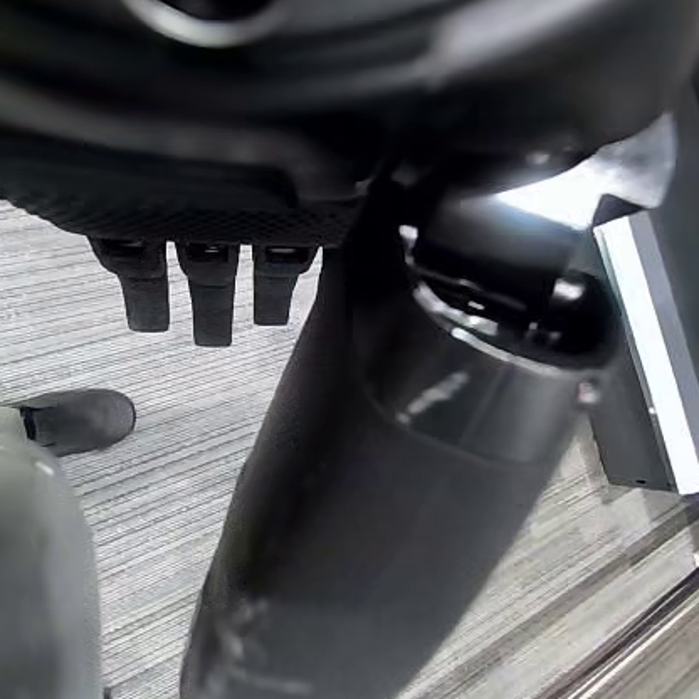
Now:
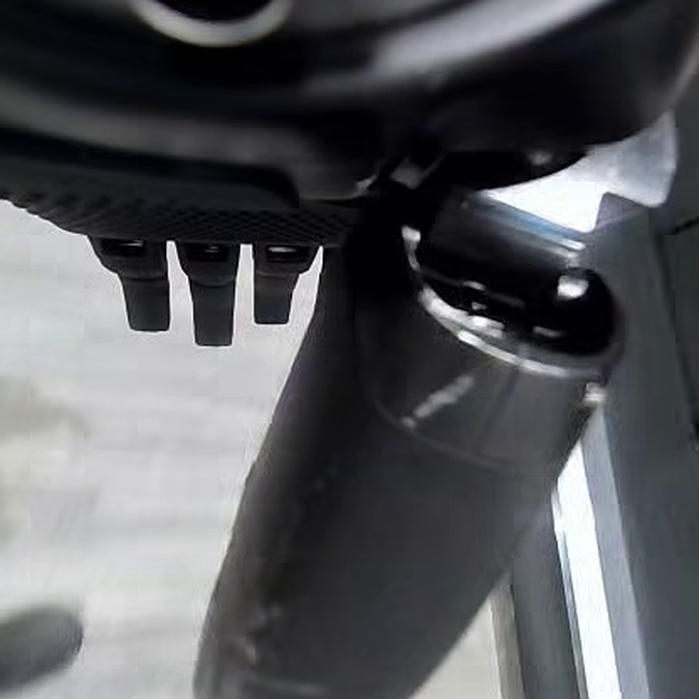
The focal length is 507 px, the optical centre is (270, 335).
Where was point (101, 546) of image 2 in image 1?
hidden
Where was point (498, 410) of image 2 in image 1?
on the gripper
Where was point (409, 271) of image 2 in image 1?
on the gripper
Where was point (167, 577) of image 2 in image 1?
hidden
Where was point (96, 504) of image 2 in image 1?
hidden
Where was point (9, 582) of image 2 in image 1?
hidden
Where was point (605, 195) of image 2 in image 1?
on the gripper
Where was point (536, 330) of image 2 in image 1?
on the gripper
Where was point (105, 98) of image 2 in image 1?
on the gripper
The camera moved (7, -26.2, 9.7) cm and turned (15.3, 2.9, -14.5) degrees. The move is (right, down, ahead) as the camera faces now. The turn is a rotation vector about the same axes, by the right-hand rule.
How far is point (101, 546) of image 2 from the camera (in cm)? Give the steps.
Same point in image 1: hidden, so can't triangulate
Estimated depth ≈ 57.4 cm
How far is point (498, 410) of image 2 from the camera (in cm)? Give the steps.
Same point in image 1: it moves with the camera, so can't triangulate
Estimated depth ≈ 7.0 cm
